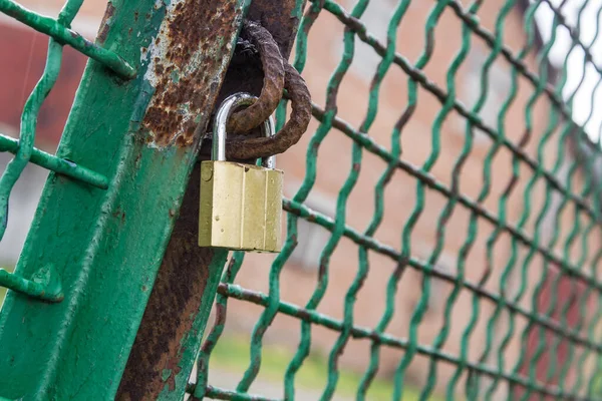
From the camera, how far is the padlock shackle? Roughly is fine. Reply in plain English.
From where the picture was taken, the padlock shackle is about 52 cm away.
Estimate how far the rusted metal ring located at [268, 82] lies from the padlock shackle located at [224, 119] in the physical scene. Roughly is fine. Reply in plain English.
From the padlock shackle located at [224, 119] to the rusted metal ring located at [268, 82] it is 3 cm.
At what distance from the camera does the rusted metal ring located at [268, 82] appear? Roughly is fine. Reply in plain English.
The rusted metal ring located at [268, 82] has a depth from the camera of 52 cm.
